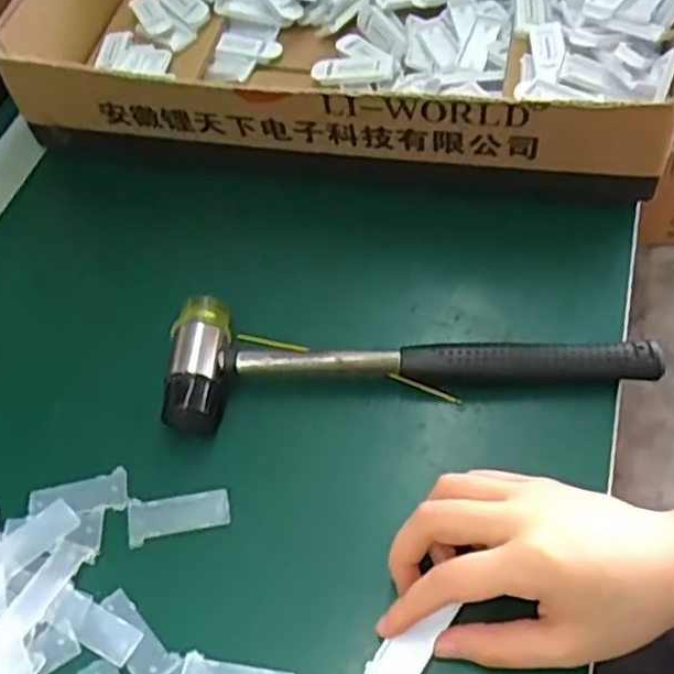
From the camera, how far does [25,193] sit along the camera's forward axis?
518 mm

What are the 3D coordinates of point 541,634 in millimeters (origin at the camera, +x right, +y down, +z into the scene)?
(83, 121, 311)

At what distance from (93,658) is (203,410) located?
121 millimetres

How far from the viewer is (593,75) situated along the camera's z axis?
46.2 cm

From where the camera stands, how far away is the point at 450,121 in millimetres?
439

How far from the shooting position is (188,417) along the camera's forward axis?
389 millimetres

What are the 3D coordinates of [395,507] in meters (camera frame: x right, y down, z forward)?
(0.029, 0.083, 0.377)

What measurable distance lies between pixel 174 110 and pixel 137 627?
30.0cm

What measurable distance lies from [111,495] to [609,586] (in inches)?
9.26

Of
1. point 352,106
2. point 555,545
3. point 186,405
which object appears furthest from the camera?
point 352,106

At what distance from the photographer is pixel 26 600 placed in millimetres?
352

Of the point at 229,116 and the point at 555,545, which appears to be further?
the point at 229,116

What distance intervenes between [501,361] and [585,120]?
139 mm

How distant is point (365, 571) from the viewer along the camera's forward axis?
14.16 inches

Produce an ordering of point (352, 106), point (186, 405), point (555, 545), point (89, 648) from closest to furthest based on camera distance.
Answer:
point (555, 545) → point (89, 648) → point (186, 405) → point (352, 106)

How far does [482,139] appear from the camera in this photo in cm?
44.4

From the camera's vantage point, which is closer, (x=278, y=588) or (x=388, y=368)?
(x=278, y=588)

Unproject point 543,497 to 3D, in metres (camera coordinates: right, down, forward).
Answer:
(0.090, 0.070, 0.334)

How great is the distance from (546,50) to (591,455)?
26.0cm

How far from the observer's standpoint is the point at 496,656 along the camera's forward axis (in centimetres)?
31.4

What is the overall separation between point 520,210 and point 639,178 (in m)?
0.074

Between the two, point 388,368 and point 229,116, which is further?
point 229,116

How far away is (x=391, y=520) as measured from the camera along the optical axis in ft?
1.222
